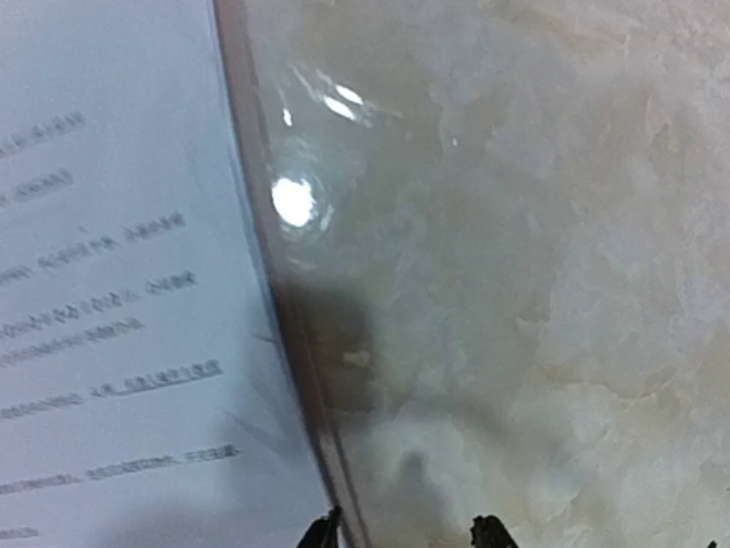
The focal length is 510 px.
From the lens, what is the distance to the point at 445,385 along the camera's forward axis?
6.33 inches

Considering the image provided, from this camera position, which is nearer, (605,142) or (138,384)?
(138,384)

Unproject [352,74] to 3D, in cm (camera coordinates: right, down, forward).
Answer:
(-0.5, -6.4, 15.7)

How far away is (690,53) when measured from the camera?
0.576 feet

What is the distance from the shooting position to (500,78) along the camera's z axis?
0.16m

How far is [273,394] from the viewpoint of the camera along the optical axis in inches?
5.97

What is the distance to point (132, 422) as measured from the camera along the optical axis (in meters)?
0.14

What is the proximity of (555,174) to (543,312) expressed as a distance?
48 millimetres

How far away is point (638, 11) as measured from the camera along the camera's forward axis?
17.2 centimetres

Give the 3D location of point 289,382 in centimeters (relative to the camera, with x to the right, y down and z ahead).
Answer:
(-2.3, 3.3, 15.3)

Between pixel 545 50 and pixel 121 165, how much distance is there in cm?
15.0

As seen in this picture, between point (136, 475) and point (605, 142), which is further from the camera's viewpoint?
point (605, 142)

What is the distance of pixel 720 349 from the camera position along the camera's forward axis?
0.581ft

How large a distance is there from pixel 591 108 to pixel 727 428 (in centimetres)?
15.2

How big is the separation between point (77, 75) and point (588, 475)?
9.03 inches

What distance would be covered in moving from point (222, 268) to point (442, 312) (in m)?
0.07

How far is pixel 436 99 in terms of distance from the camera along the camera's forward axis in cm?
16.0

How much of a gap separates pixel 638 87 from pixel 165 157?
17.4 cm

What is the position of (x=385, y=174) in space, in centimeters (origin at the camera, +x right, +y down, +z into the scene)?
(0.6, -3.1, 15.8)

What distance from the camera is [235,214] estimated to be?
150mm
